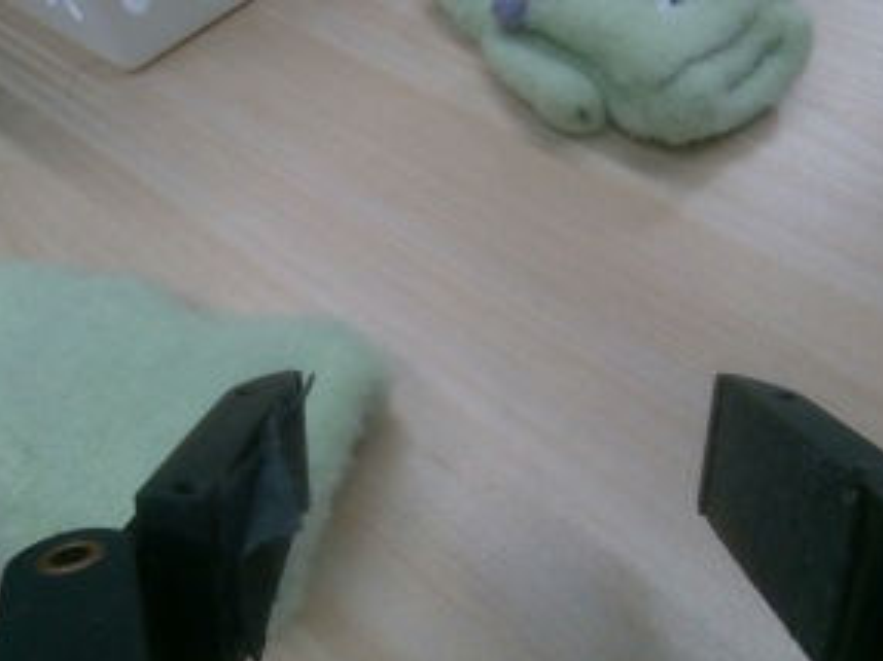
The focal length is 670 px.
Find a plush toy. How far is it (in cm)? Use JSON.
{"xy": [674, 69], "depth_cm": 17.3}
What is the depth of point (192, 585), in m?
0.07
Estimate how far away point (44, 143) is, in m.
0.21
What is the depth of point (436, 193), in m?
0.19
